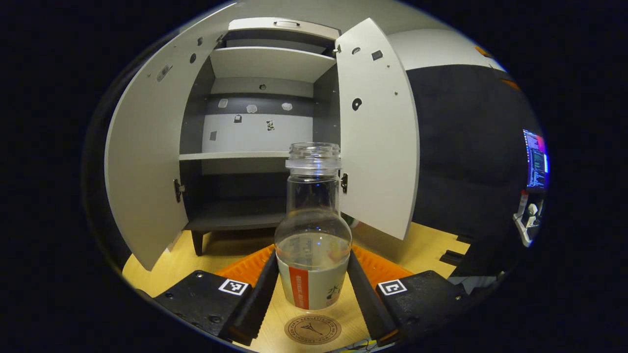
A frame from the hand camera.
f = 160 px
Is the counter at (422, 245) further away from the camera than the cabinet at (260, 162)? no
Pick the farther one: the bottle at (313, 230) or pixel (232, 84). pixel (232, 84)
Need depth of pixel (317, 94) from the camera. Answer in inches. roughly 23.7 inches
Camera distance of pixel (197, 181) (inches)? roughly 17.2 inches
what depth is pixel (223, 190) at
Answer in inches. roughly 21.3 inches
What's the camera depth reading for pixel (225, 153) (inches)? roughly 12.6 inches
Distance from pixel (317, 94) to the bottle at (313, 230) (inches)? roughly 26.9 inches
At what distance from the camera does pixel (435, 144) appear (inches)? roughly 32.3 inches
